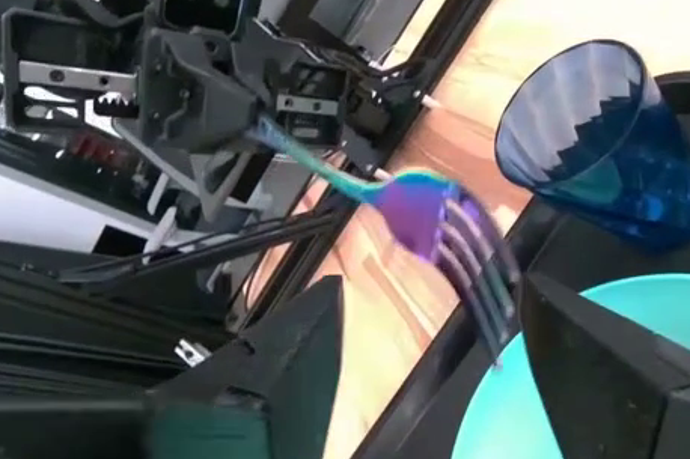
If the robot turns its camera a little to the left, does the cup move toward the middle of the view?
no

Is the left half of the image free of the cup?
yes

